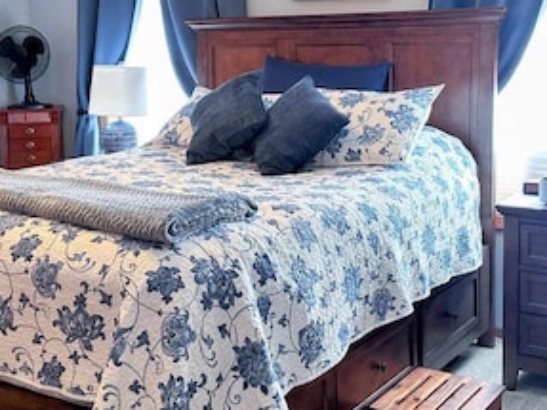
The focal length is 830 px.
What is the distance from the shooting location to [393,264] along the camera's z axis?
109 inches

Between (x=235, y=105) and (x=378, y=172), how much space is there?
0.74 metres

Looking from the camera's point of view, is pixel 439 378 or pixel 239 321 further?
pixel 439 378

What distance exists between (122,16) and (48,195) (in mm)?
2817

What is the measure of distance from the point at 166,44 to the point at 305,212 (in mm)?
2620

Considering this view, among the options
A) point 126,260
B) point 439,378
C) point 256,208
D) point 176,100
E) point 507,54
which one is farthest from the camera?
point 176,100

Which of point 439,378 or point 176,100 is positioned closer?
point 439,378

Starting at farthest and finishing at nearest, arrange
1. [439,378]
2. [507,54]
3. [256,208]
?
[507,54] → [439,378] → [256,208]

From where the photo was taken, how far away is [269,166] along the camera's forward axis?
10.5 feet

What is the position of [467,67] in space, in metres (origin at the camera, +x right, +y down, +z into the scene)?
(0.88, -0.62, 3.70)

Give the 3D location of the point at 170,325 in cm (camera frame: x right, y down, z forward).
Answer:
(-24, 28, 195)

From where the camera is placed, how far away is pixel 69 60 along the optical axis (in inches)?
211

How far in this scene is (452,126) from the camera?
3759 millimetres

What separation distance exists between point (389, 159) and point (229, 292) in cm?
135

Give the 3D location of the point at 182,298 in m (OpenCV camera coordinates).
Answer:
(-0.22, 0.22, 1.97)

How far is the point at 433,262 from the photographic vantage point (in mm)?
3120

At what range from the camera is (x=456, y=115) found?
12.3 ft

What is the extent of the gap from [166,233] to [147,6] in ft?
10.6

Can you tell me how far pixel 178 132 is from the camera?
12.9 ft

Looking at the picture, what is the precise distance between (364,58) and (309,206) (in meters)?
1.58

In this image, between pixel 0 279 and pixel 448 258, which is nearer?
pixel 0 279

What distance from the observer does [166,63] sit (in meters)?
5.01

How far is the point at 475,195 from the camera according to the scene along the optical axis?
3574 millimetres
